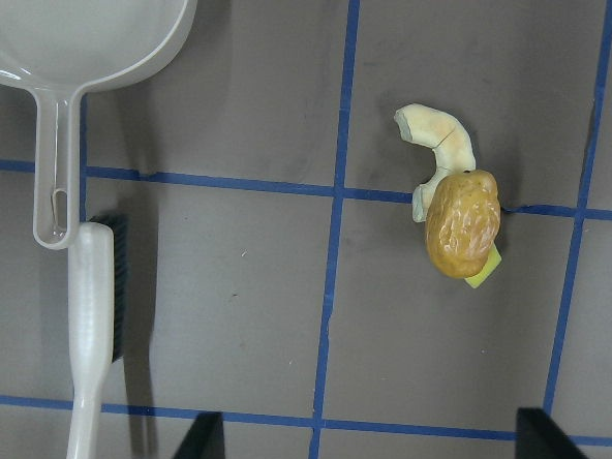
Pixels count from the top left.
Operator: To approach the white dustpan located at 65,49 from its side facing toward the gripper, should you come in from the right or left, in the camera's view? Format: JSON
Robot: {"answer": "right"}
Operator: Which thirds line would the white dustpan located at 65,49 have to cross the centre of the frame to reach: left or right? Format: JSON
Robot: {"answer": "right"}
